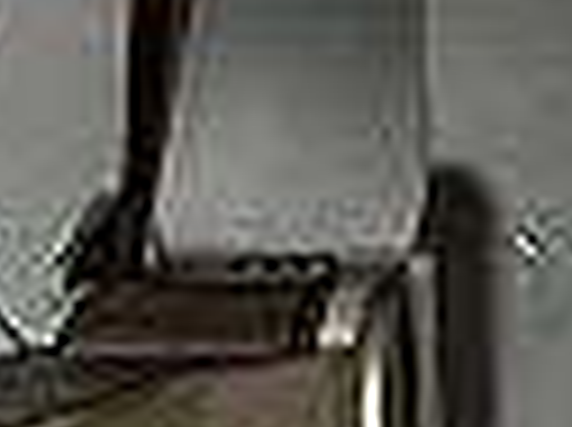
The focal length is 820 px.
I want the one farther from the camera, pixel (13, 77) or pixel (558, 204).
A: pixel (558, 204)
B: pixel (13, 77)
B
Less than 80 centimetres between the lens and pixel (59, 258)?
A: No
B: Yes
B
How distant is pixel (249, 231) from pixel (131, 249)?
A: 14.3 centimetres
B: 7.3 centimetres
B
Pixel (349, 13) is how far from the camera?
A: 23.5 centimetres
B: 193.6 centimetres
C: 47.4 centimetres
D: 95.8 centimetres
C
